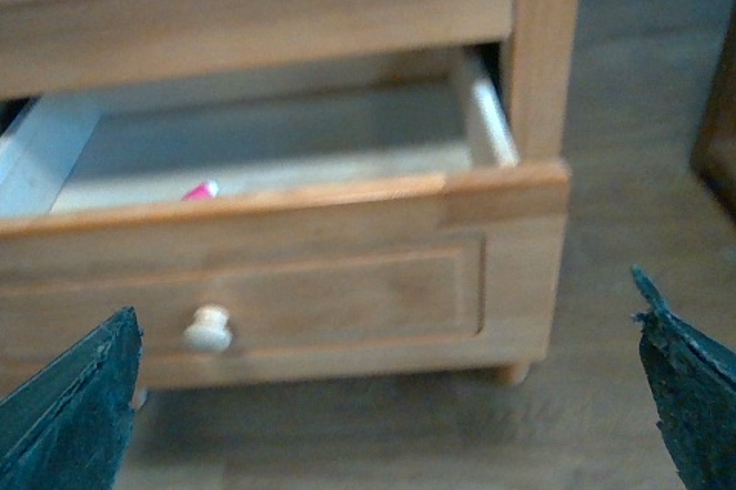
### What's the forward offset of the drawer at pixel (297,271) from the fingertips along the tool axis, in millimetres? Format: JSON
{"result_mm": 177}

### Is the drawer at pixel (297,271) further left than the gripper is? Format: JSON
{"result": true}

